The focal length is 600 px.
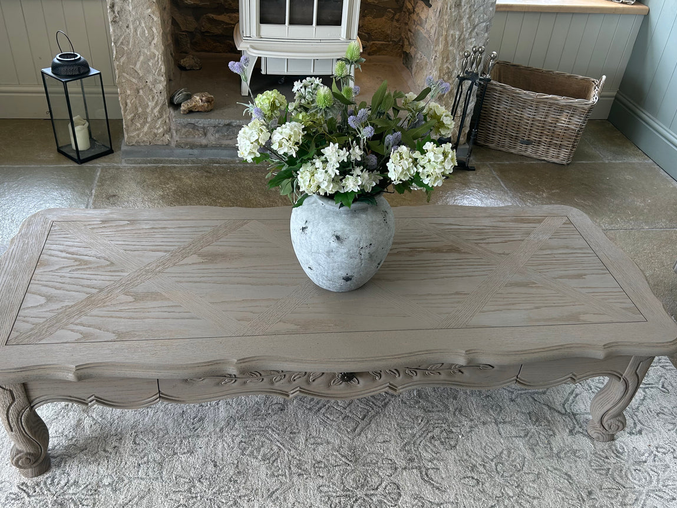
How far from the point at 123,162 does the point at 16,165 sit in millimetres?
498

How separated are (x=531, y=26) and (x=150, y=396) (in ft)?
10.1

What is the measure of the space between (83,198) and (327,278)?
1.67 m

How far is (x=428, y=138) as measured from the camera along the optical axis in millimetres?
1397

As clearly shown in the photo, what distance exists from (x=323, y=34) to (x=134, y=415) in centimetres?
201

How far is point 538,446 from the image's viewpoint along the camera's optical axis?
5.75ft

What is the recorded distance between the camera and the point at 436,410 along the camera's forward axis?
184 cm

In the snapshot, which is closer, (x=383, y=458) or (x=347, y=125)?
(x=347, y=125)

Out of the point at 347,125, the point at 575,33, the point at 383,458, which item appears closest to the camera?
the point at 347,125

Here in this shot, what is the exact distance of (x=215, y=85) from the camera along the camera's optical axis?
3247mm

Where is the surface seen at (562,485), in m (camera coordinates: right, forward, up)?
(0.61, 1.65, -0.63)

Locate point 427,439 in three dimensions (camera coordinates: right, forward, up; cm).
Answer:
(26, 175, -54)

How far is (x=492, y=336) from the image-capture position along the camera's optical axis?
1480 millimetres

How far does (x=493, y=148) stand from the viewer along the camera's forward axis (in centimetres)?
345

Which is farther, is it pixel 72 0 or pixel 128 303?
pixel 72 0

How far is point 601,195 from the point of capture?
3.08m

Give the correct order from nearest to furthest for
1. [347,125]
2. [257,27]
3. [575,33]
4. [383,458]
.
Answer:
[347,125] → [383,458] → [257,27] → [575,33]

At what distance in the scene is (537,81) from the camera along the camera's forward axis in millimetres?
3472

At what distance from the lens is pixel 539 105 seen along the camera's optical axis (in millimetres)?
3177

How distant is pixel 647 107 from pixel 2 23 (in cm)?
355

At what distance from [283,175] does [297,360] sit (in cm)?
43

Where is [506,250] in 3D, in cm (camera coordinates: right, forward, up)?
(50, 181, 1)
